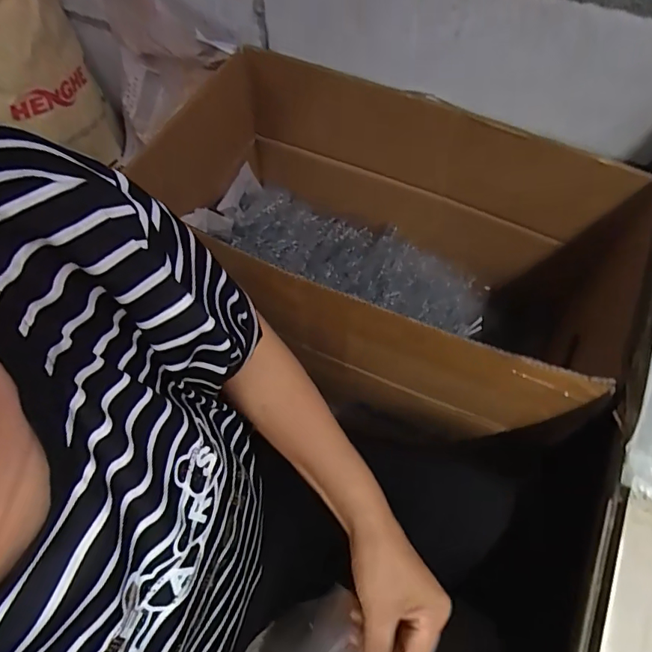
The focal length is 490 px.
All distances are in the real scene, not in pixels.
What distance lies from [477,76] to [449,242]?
10.10 inches

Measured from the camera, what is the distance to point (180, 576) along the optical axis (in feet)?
0.991

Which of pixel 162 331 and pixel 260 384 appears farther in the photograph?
pixel 260 384

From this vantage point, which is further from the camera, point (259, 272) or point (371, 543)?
point (259, 272)

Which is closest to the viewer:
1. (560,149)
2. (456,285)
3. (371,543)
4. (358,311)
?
(371,543)

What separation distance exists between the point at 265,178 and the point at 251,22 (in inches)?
9.55

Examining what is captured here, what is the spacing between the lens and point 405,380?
1.983 feet

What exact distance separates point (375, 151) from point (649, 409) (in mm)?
528

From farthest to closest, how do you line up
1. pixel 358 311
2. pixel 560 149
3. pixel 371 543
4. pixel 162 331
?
pixel 560 149
pixel 358 311
pixel 371 543
pixel 162 331

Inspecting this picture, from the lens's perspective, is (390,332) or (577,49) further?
(577,49)

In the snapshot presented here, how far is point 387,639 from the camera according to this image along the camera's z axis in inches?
14.38

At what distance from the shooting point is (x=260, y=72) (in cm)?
71.7

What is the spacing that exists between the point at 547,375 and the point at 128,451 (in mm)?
396

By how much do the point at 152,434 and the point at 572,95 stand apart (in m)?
0.779

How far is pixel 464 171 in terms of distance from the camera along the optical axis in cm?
73.0

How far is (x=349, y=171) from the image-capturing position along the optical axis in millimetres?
816

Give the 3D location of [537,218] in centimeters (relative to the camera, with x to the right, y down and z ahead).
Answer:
(32.2, -16.2, 74.7)

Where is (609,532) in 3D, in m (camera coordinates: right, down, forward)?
(0.230, 0.167, 0.390)

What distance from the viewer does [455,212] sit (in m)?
0.798

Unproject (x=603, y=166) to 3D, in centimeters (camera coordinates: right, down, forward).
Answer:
(36.0, -20.6, 63.7)

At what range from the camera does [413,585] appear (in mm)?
368

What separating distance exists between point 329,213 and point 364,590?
0.693m

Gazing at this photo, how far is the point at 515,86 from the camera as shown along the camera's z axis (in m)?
0.756
